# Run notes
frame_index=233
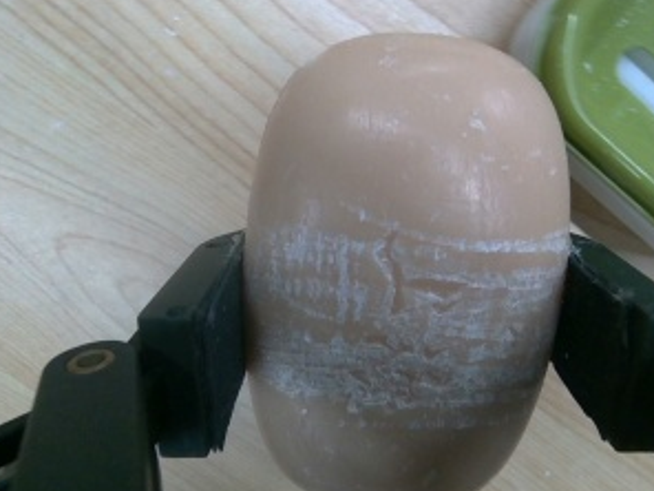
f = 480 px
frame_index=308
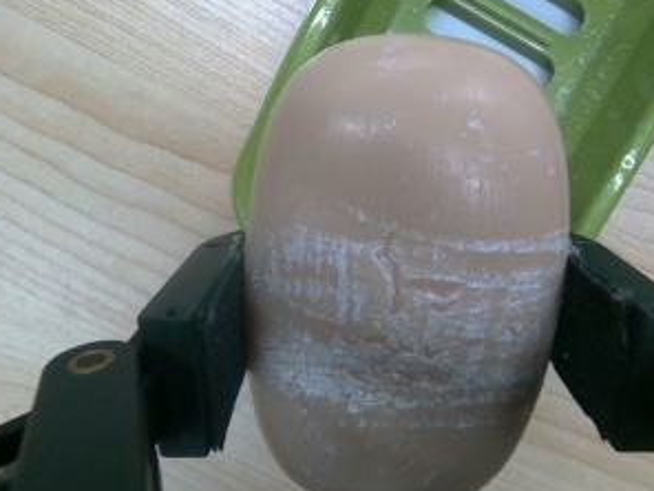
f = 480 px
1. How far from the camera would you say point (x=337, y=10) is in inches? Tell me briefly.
Depth: 5.0 inches.
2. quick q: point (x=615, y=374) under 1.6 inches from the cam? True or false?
False
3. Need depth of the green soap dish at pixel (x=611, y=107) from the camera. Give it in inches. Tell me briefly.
5.3 inches from the camera.
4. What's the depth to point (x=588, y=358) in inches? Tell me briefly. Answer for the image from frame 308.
Depth: 3.0 inches.
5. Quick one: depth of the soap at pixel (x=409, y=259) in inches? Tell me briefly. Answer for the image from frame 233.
The camera is 2.7 inches from the soap at pixel (x=409, y=259).
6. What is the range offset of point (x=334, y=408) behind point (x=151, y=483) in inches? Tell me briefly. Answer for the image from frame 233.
Approximately 1.0 inches.
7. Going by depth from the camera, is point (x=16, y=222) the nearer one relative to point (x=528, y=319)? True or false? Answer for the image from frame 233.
False
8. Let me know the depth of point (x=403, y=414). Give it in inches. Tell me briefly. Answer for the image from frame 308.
It's roughly 3.0 inches from the lens.
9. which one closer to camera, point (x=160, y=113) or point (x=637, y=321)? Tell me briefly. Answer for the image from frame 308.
It looks like point (x=637, y=321) is nearer.
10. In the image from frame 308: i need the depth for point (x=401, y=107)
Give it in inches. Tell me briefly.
I'd estimate 2.6 inches.
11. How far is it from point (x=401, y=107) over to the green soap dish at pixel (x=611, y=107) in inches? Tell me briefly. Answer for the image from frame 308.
roughly 4.1 inches
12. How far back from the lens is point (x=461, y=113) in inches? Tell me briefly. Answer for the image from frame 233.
I'd estimate 2.6 inches.
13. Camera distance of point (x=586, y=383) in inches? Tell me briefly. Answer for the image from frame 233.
Maybe 3.1 inches.
